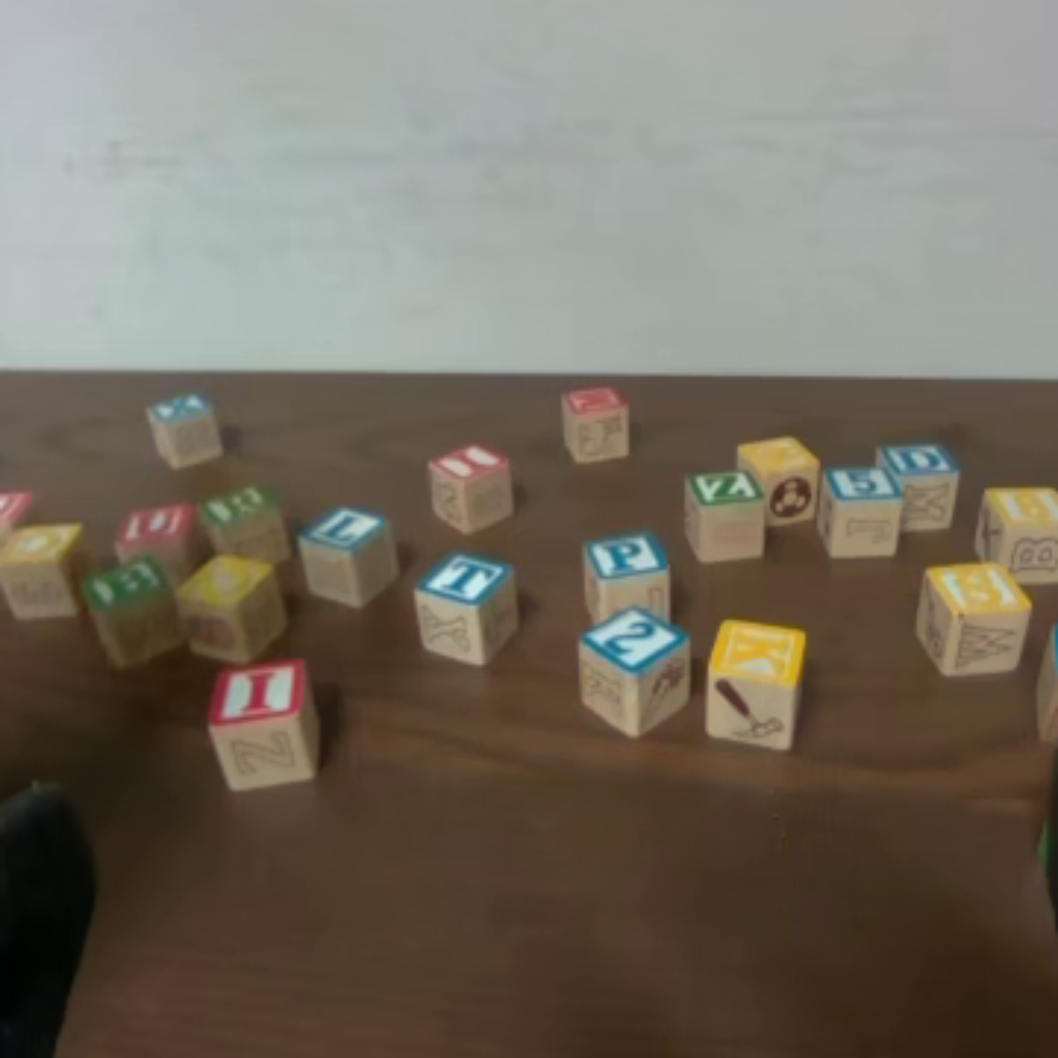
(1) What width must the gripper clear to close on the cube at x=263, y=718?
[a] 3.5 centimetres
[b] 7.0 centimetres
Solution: a
